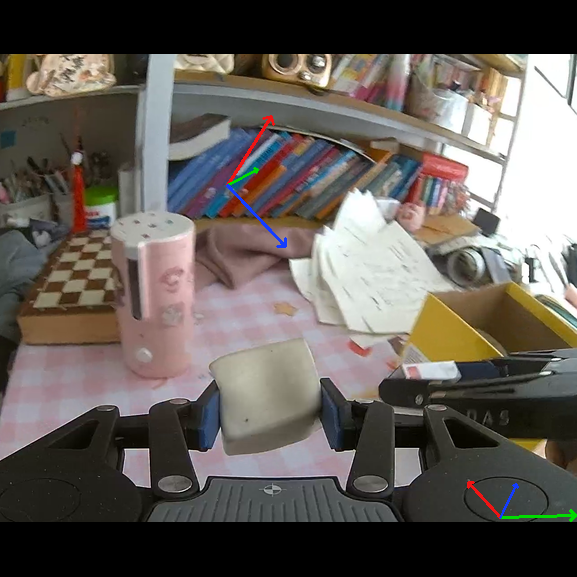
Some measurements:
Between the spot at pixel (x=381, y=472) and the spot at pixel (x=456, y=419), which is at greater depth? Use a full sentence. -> Comparing how far the spot at pixel (x=381, y=472) and the spot at pixel (x=456, y=419) are from the camera, the farther is the spot at pixel (x=456, y=419).
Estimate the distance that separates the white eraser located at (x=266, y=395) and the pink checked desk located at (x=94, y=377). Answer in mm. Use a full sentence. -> Measured point to point, the white eraser located at (x=266, y=395) and the pink checked desk located at (x=94, y=377) are 286 mm apart.
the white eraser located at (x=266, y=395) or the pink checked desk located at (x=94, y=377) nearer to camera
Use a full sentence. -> Of the white eraser located at (x=266, y=395) and the pink checked desk located at (x=94, y=377), the camera is closer to the white eraser.
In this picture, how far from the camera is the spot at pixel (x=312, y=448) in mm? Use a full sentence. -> The spot at pixel (x=312, y=448) is at a depth of 300 mm.
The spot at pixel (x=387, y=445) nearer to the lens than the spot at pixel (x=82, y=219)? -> yep
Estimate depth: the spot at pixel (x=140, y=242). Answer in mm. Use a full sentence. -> The spot at pixel (x=140, y=242) has a depth from the camera of 258 mm.
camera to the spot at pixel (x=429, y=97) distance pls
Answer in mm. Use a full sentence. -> In this image, the depth of the spot at pixel (x=429, y=97) is roughly 627 mm.
